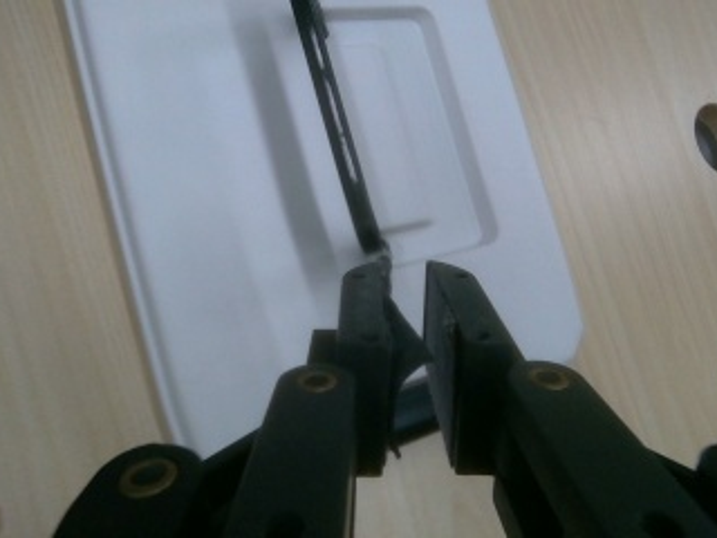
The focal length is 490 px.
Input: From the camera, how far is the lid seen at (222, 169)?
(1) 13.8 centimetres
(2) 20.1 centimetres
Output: (2) 20.1 centimetres
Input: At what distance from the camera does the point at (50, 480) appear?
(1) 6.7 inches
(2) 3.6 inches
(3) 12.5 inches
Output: (1) 6.7 inches
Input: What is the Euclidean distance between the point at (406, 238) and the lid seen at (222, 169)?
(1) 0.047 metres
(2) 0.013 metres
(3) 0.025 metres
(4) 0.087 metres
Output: (4) 0.087 metres
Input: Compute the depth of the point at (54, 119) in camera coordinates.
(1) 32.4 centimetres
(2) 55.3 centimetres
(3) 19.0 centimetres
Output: (3) 19.0 centimetres
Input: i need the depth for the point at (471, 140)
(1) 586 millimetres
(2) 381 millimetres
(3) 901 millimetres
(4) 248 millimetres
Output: (4) 248 millimetres
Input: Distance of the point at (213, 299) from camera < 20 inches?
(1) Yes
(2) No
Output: (1) Yes
